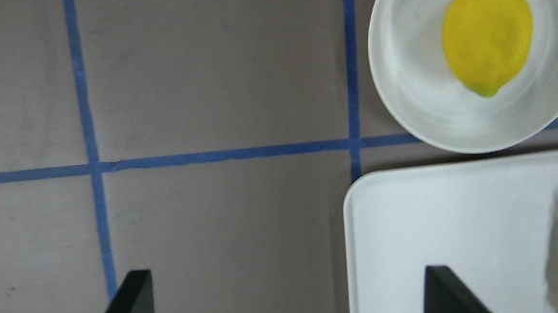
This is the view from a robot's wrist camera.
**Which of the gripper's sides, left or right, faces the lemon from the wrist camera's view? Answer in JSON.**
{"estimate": "right"}

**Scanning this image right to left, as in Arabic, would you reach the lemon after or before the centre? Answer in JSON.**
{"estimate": "before"}

